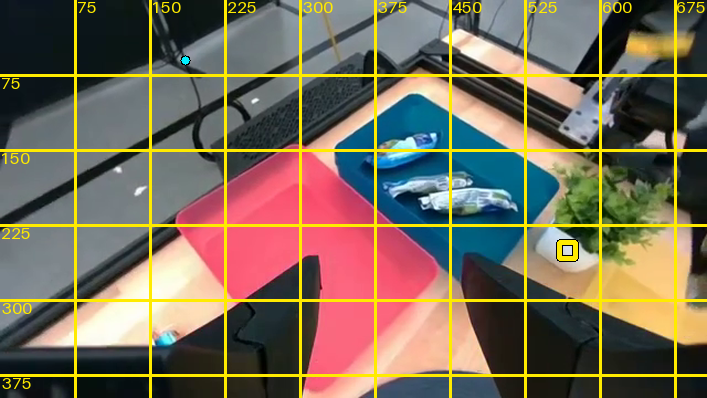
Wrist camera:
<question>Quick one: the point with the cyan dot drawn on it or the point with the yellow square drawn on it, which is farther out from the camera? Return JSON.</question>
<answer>{"result": "point with the cyan dot drawn on it"}</answer>
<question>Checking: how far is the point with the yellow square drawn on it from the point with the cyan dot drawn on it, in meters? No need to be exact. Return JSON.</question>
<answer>{"result_m": 2.18}</answer>
